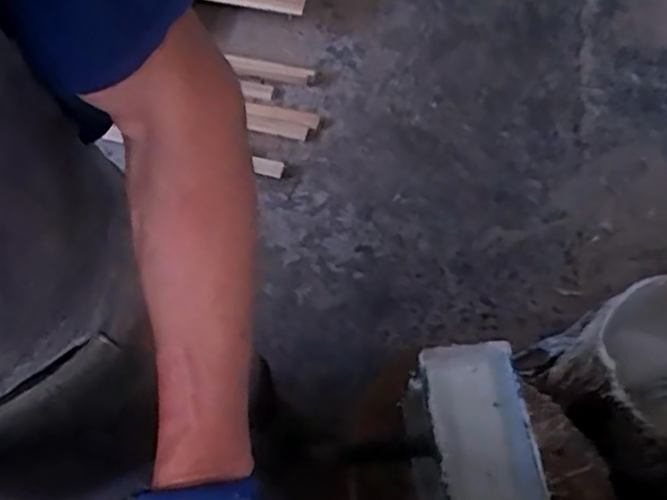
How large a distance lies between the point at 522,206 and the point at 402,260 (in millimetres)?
312

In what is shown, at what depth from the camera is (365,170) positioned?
1581 millimetres

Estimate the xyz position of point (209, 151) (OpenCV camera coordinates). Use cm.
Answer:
(-6.6, -5.3, 34.6)

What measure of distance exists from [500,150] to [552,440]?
86.7 centimetres

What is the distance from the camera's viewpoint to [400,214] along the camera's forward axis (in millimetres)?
1492

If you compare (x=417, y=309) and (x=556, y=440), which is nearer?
(x=556, y=440)

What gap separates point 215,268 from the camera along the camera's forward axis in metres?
0.355

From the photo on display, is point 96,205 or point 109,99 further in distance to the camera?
point 96,205

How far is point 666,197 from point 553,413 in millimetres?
858

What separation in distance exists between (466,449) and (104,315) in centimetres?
43.3

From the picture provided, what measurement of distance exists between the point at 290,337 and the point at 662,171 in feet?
3.073

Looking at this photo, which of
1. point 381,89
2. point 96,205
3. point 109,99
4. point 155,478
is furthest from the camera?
point 381,89

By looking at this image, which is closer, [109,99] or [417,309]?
[109,99]

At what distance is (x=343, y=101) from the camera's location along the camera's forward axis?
1.715m

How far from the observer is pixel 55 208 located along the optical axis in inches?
14.72

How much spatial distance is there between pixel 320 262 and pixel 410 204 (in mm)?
252

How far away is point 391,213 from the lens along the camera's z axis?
4.942ft

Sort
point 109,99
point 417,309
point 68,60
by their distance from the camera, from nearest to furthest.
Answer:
1. point 68,60
2. point 109,99
3. point 417,309

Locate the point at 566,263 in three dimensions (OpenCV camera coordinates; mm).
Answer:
(504, 29, 1405)

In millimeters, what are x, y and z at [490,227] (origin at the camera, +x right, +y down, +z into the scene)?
(347, -50, 1436)

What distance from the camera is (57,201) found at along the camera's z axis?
14.70 inches

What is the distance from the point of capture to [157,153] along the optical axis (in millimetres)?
345

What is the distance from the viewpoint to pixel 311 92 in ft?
5.474
